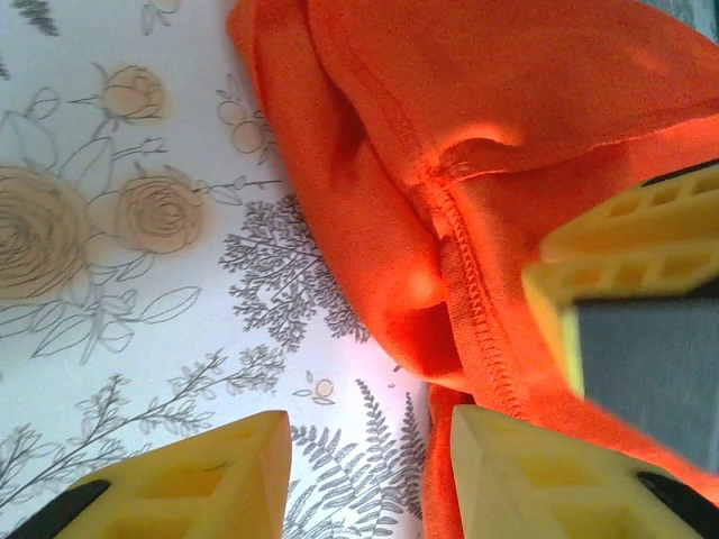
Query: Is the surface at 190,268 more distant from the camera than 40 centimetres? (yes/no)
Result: No.
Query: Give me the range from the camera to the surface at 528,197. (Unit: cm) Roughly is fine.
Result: It's roughly 17 centimetres from the lens.
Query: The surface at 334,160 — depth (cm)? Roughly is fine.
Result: Maybe 16 centimetres.
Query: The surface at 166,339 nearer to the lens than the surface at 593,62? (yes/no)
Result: Yes.
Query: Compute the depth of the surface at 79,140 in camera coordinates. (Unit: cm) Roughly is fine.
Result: Close to 13 centimetres.
